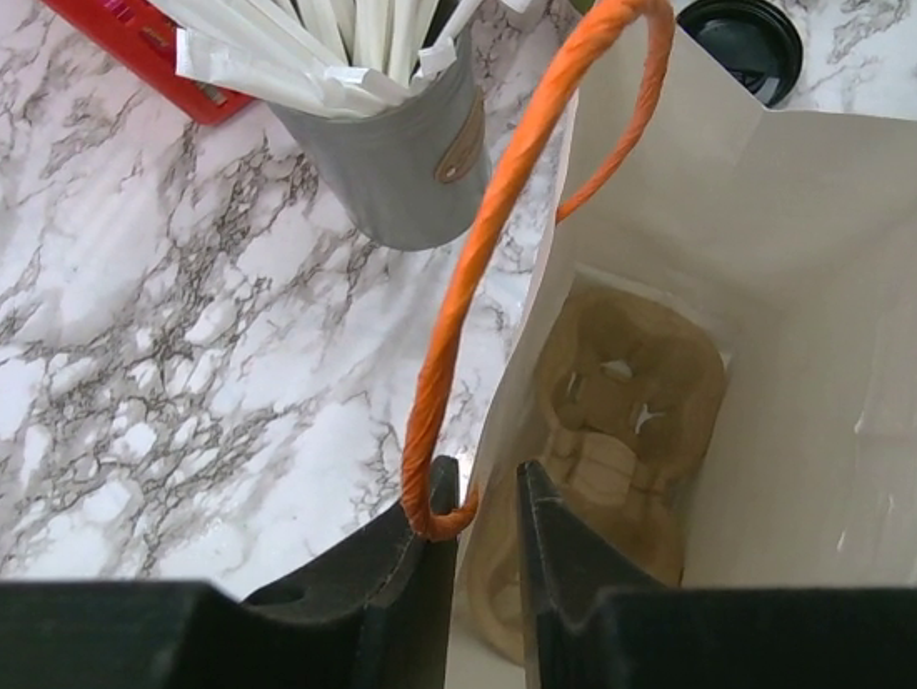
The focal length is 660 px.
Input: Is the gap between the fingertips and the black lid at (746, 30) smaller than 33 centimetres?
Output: no
